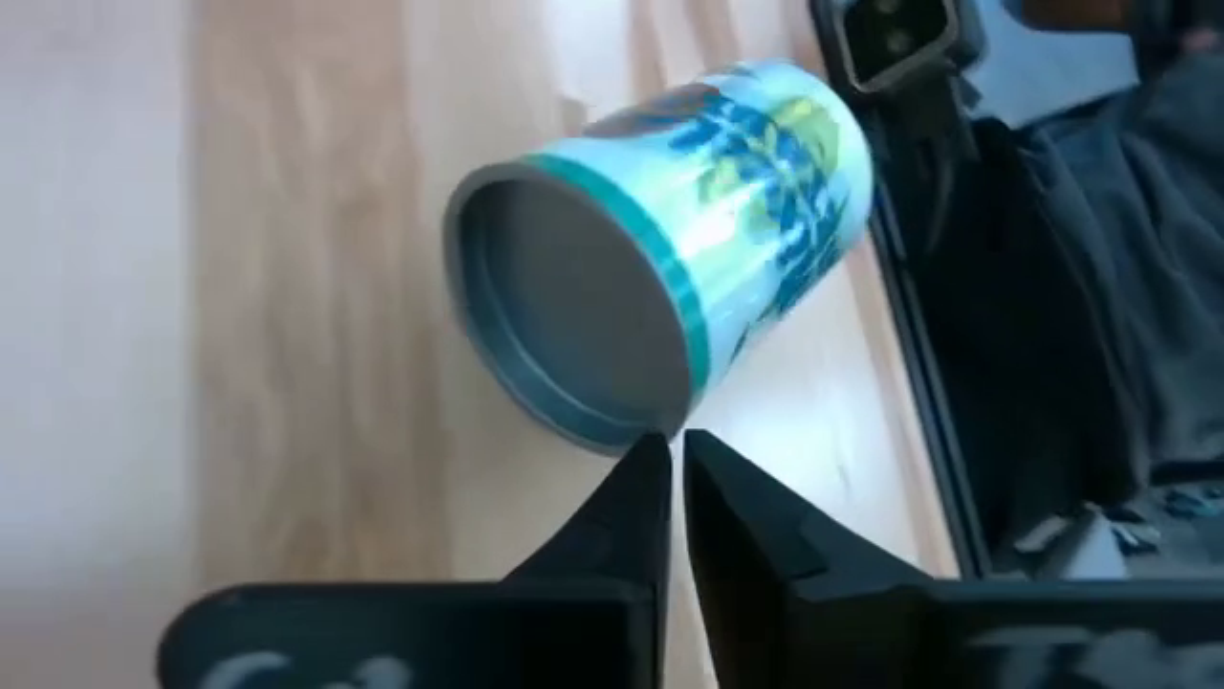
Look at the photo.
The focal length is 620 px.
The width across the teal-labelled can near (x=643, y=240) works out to 2.1 inches.
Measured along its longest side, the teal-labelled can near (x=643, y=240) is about 3.9 inches.
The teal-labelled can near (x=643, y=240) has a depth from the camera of 3.8 inches.
